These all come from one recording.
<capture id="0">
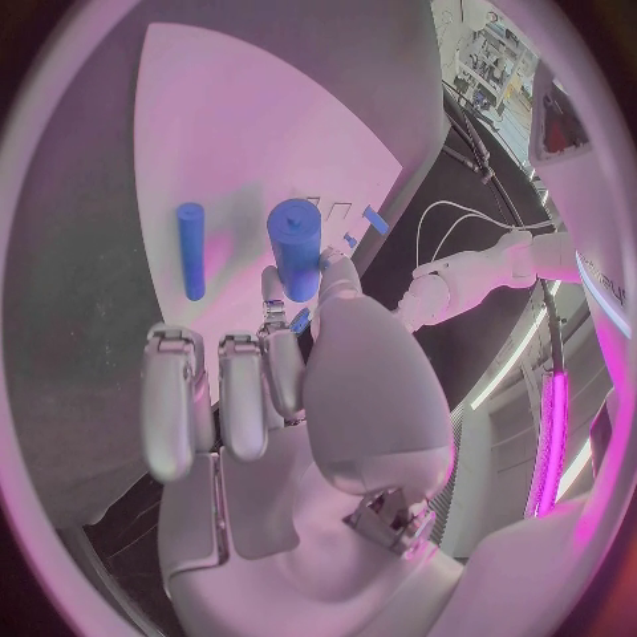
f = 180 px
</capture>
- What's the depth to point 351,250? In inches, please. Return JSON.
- {"value_in": 14.2}
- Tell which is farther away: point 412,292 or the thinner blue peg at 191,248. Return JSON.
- {"value": "point 412,292"}
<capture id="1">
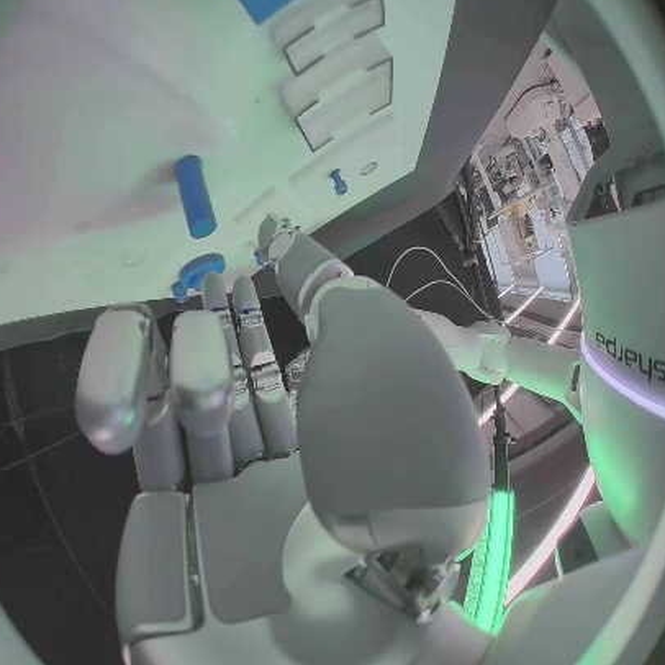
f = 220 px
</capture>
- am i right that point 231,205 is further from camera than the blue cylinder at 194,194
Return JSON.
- {"value": true}
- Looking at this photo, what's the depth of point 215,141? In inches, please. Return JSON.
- {"value_in": 4.3}
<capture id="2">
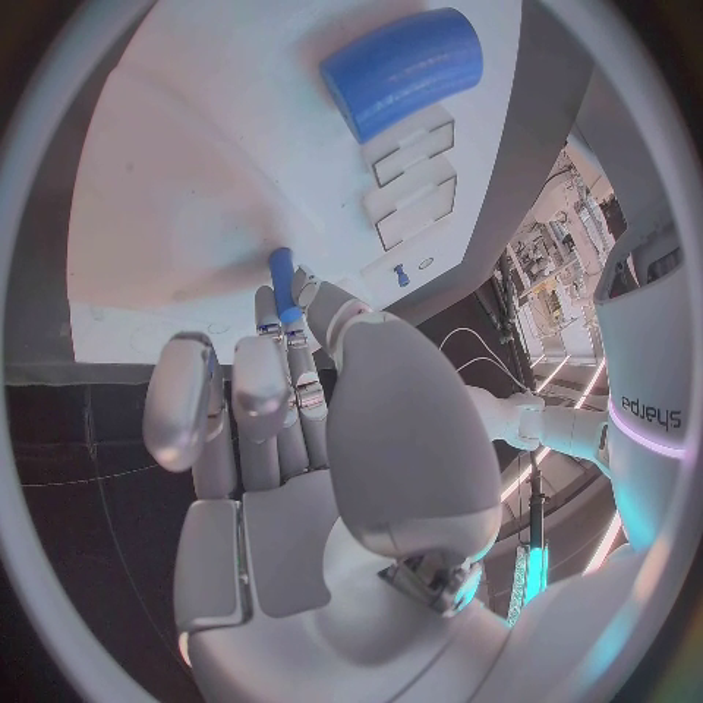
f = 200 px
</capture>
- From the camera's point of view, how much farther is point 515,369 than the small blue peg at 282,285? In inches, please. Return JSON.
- {"value_in": 18.6}
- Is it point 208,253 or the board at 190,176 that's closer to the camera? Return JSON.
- {"value": "board at 190,176"}
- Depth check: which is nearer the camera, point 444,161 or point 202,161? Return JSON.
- {"value": "point 202,161"}
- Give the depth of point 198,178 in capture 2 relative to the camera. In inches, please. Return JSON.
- {"value_in": 2.6}
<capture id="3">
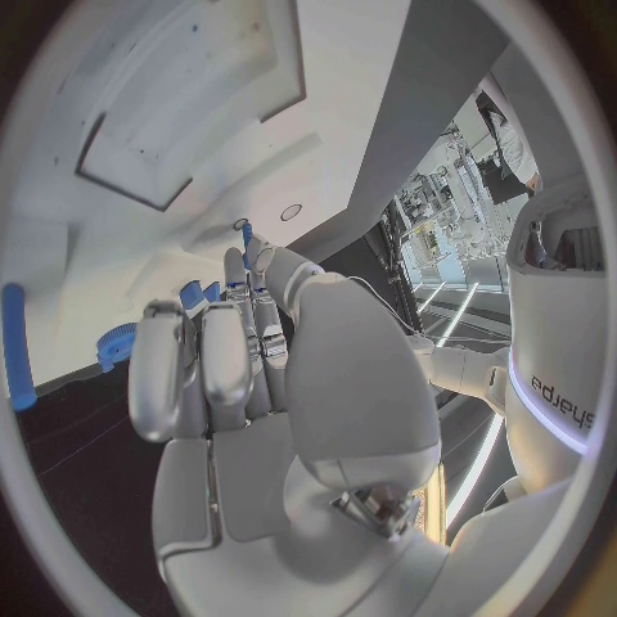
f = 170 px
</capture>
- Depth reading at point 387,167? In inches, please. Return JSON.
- {"value_in": 7.2}
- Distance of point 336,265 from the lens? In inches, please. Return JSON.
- {"value_in": 26.5}
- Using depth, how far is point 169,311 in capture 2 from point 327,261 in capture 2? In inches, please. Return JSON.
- {"value_in": 5.8}
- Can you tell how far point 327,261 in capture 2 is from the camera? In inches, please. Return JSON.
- {"value_in": 6.9}
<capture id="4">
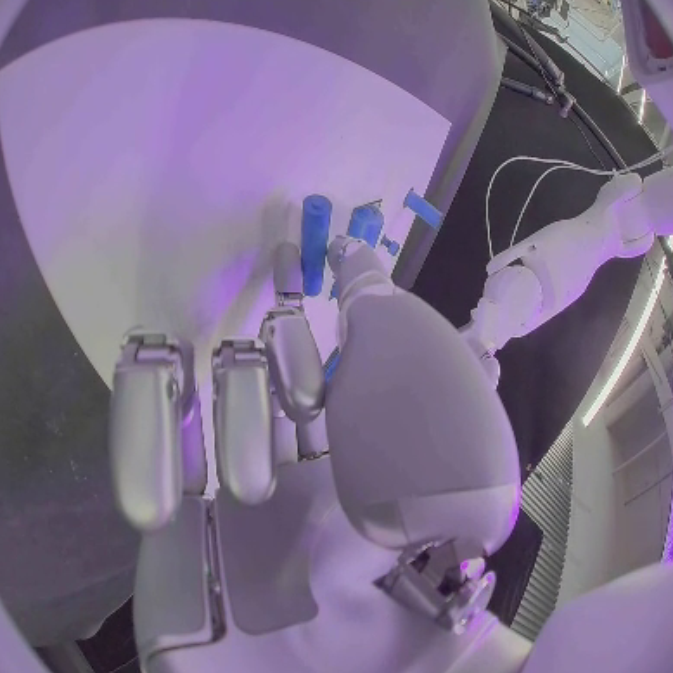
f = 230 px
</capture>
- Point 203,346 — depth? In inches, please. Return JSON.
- {"value_in": 4.7}
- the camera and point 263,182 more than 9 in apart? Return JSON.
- {"value": false}
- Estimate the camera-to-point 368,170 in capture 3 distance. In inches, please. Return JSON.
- {"value_in": 6.6}
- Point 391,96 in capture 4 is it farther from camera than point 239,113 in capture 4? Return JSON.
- {"value": true}
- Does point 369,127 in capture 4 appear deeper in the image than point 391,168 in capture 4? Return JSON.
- {"value": false}
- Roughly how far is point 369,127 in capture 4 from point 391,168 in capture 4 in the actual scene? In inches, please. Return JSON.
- {"value_in": 2.5}
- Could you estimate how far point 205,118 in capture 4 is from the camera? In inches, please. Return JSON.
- {"value_in": 2.3}
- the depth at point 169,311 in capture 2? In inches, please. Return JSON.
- {"value_in": 5.0}
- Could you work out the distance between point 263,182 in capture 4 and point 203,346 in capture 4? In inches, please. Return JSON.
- {"value_in": 3.1}
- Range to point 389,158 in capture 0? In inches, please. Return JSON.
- {"value_in": 8.6}
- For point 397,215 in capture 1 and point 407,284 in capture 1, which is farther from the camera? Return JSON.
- {"value": "point 407,284 in capture 1"}
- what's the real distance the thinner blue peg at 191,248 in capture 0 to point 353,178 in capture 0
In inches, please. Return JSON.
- {"value_in": 7.4}
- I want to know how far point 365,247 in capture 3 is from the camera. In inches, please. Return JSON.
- {"value_in": 26.5}
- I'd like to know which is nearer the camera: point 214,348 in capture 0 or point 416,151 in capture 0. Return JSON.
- {"value": "point 214,348 in capture 0"}
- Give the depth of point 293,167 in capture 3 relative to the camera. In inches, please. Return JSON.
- {"value_in": 4.2}
